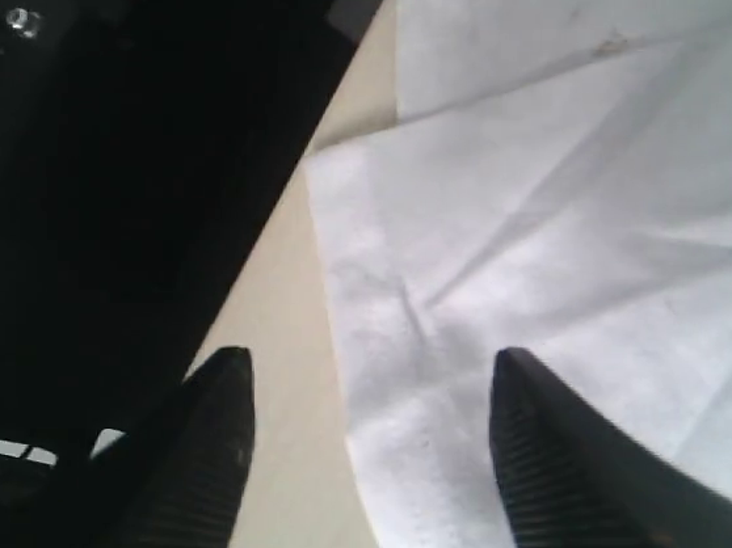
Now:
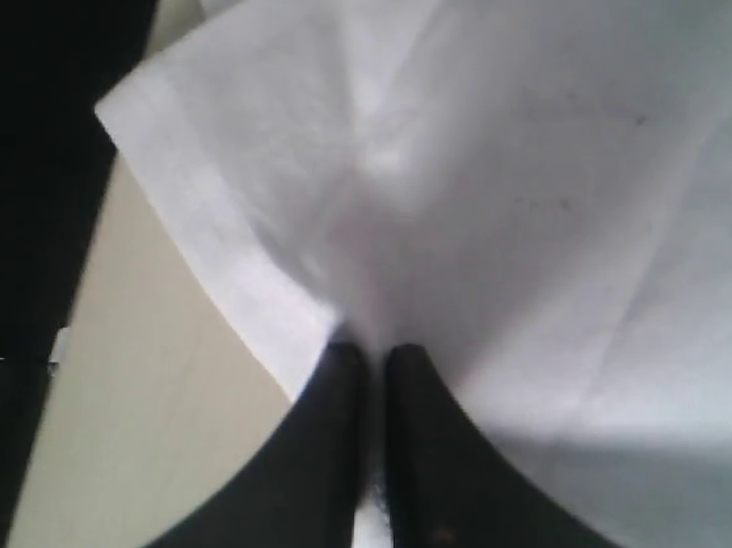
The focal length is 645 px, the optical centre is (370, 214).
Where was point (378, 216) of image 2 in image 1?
[446, 333]
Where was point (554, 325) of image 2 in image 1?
hidden
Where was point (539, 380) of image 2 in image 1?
hidden
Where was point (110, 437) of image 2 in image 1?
hidden
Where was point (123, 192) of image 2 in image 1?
[239, 294]
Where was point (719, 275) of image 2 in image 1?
[726, 410]
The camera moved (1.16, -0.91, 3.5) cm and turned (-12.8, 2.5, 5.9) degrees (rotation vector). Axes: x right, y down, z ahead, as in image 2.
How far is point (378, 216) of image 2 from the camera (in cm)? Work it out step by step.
Match in image 1: (446, 333)
Lens distortion: small
Corrected for the turn = (446, 333) rotated by (12.8, -2.5, -5.9) degrees = (421, 181)
Disparity in x = 421 - 378 = 43 px
Pixels from centre = 421 - 370 = 51 px
Depth = (focal length * move right - pixels from centre * move ahead) / disparity = (645 * 1.16 - 51 * 3.5) / 43 = (748.2 - 178.5) / 43 = 569.7 / 43 = 13.2 cm
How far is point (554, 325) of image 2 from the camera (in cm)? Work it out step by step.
Match in image 1: hidden, so can't triangulate
Depth by eye ~ 12.3 cm
